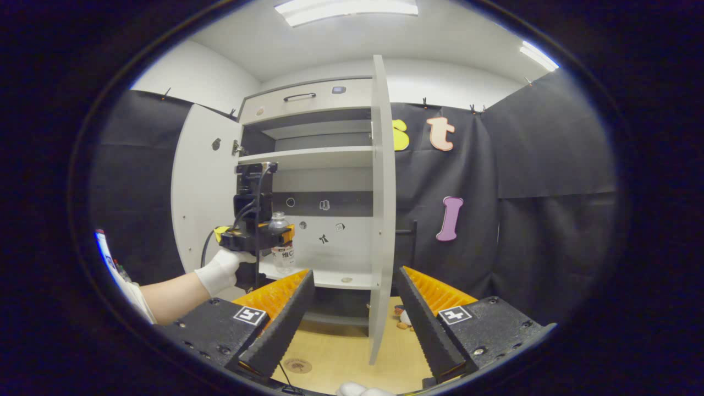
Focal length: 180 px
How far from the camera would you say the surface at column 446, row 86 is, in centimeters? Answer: 96.9
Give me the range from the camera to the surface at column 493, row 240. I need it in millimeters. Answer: 845
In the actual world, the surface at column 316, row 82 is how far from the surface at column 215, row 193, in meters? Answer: 0.532
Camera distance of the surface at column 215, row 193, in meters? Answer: 0.408
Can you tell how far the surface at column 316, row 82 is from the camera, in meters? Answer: 0.470
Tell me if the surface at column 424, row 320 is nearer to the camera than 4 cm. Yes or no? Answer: No
